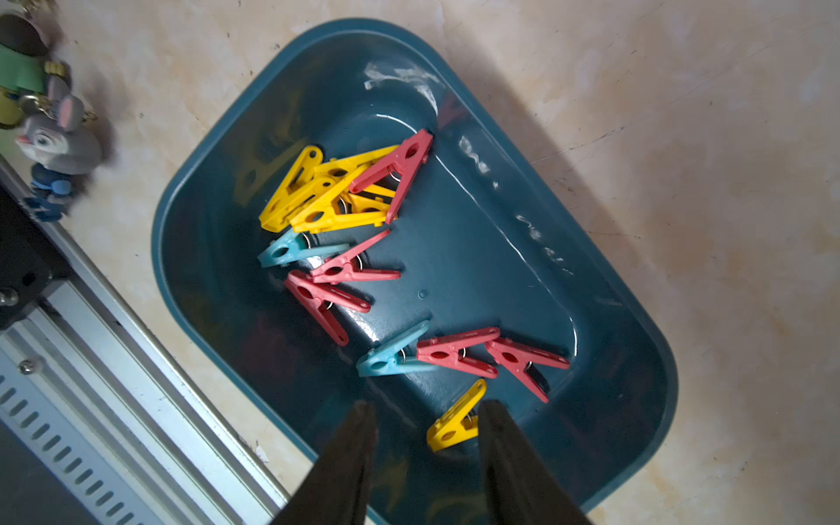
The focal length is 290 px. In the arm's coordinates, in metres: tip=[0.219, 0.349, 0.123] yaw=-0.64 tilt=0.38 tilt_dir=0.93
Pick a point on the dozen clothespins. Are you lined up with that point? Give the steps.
Dozen clothespins: at (346, 272)
Spot straight below the gripper: (422, 328)
Gap right in the picture: about -0.049 m
Gap up in the picture: about 0.034 m
Picture right, in the arm's axes = (cos(yaw), sin(yaw)) = (cos(-0.64), sin(-0.64)) = (0.802, -0.597)
Picture up, in the arm's axes = (-sin(yaw), cos(yaw)) = (0.597, 0.802)
Move = gap right * picture right + gap up * picture up = -0.049 * (0.802, -0.597) + 0.034 * (0.597, 0.802) = (-0.019, 0.057) m
Target = tip + move = (0.219, 0.349) + (-0.019, 0.057) = (0.200, 0.406) m
Length of the move = sqrt((-0.019)^2 + 0.057^2) = 0.060 m
Lined up (within 0.02 m)? 0.060 >= 0.02, so no
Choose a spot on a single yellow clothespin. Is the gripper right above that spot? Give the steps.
Single yellow clothespin: at (456, 423)
Spot straight below the gripper: (422, 328)
Gap right in the picture: about 0.023 m
Gap up in the picture: about -0.063 m
Picture right, in the arm's axes = (cos(yaw), sin(yaw)) = (cos(-0.64), sin(-0.64)) = (0.802, -0.597)
Picture up, in the arm's axes = (-sin(yaw), cos(yaw)) = (0.597, 0.802)
Move = gap right * picture right + gap up * picture up = 0.023 * (0.802, -0.597) + (-0.063) * (0.597, 0.802) = (-0.019, -0.064) m
Target = tip + move = (0.219, 0.349) + (-0.019, -0.064) = (0.200, 0.285) m
Length of the move = sqrt((-0.019)^2 + (-0.064)^2) = 0.067 m
Lined up (within 0.02 m)? 0.067 >= 0.02, so no
